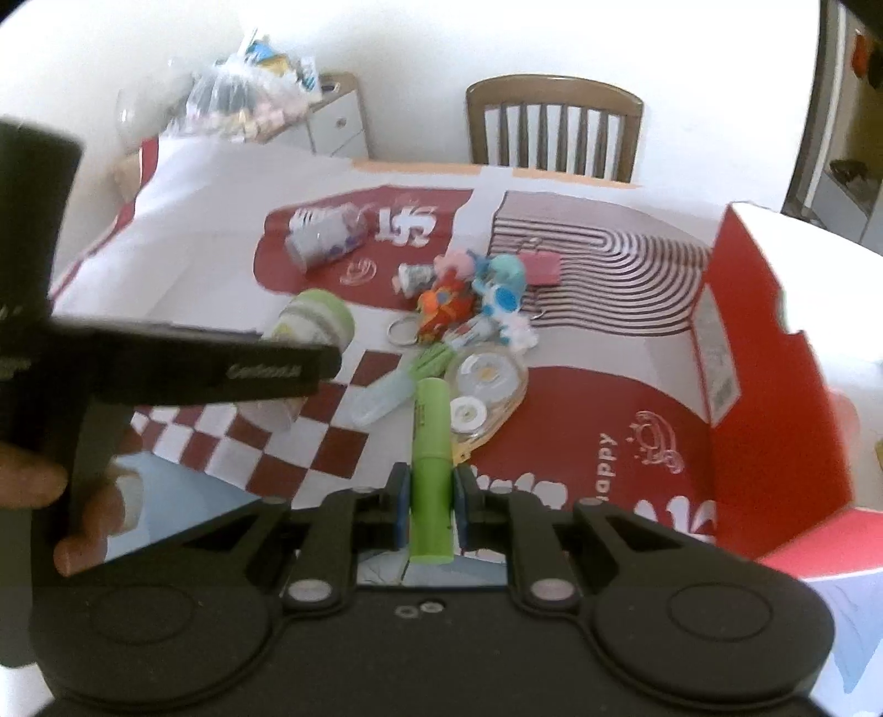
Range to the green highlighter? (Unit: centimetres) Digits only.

13.7

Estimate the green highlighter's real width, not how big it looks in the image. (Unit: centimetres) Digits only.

1.3

